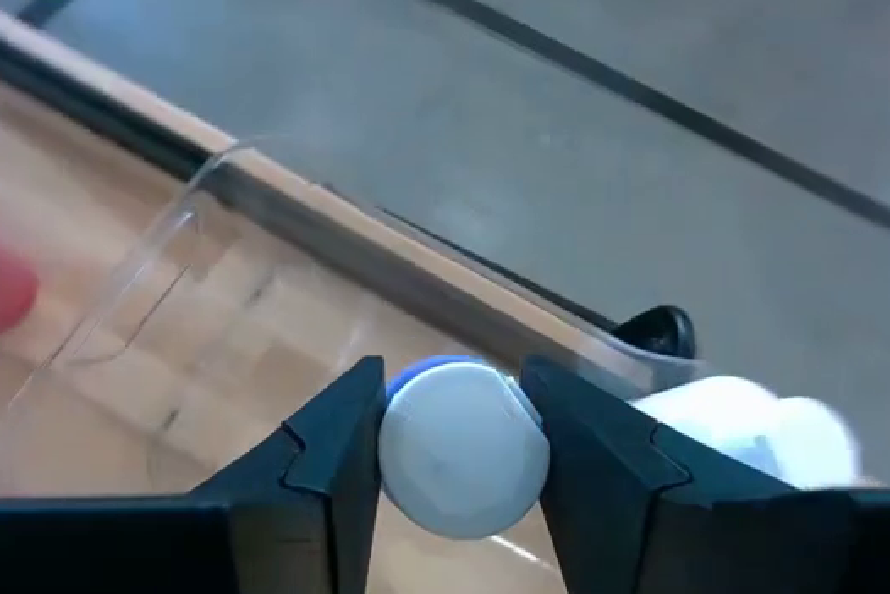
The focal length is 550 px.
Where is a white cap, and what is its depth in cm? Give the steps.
Position in the image: (466, 445)
Opposite edges: (464, 363), (464, 537)
Apparent span = 537 − 363 = 174 px
Actual span ≈ 2.7 cm
Depth = focal length × actual span ÷ apparent span = 550 × 2.7 ÷ 174 = 8.5 cm
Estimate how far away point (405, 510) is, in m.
0.084
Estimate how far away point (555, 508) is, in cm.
9.3
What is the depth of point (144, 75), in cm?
136.4
